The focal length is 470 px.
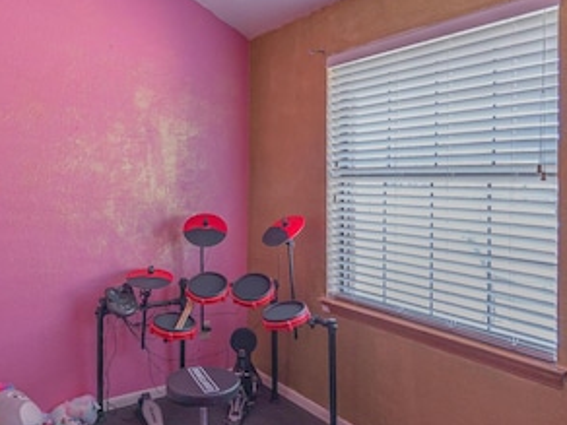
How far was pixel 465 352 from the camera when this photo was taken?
213cm

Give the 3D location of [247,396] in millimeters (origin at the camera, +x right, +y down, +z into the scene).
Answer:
(-246, 1118, 2906)

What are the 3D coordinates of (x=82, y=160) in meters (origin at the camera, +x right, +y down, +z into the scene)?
(-1.20, -0.31, 2.65)

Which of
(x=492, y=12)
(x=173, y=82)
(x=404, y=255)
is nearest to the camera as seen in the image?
(x=492, y=12)

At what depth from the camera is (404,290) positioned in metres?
2.45

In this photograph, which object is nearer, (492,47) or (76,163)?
(492,47)

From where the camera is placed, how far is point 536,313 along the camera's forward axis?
195cm

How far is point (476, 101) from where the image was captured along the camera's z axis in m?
2.11

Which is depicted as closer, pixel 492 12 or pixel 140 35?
pixel 492 12

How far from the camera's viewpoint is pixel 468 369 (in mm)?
2122

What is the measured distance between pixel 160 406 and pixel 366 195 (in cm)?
176

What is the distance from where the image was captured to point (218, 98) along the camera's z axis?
326cm

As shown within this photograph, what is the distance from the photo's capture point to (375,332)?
2524 millimetres

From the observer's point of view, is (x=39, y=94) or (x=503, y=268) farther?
(x=39, y=94)

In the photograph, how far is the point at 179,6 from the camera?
9.90ft

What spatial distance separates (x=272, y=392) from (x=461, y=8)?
7.79ft

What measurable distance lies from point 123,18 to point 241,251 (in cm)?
175

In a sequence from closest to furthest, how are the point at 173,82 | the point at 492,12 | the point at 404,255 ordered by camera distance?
the point at 492,12, the point at 404,255, the point at 173,82

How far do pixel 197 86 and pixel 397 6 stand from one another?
1374 mm

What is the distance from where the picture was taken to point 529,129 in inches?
76.9

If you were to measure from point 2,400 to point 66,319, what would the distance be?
0.55 metres

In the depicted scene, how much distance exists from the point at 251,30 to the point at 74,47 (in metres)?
1.23

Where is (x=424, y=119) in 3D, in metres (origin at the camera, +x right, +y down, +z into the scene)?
(0.64, -0.45, 2.33)
